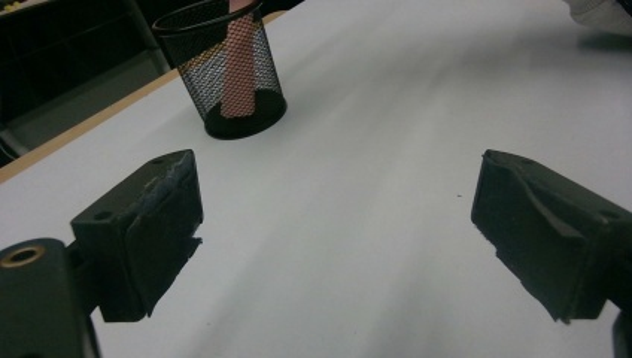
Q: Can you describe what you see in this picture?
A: My two dark gripper fingers are open over a white tabletop, with a black mesh holder containing a pink object near the table's edge and part of a whitish object in the top right corner.
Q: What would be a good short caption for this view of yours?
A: Open gripper above a white table
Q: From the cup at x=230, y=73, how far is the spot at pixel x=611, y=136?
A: 273 mm.
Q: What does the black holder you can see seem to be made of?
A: Metal wire mesh
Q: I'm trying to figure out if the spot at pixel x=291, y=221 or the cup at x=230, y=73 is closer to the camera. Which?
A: The spot at pixel x=291, y=221.
